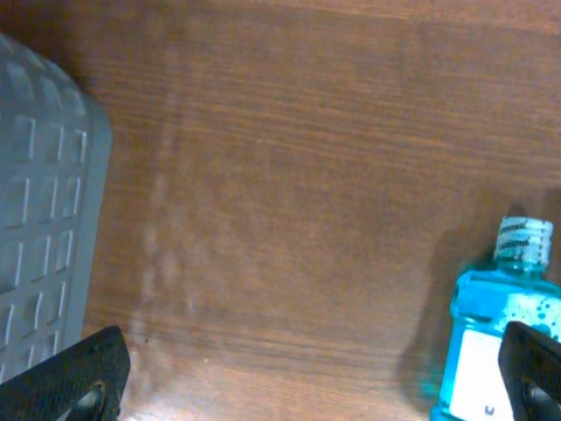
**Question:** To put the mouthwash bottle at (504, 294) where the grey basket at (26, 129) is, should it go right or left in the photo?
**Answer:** Left.

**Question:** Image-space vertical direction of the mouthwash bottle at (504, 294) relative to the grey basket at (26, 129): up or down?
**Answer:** Down.

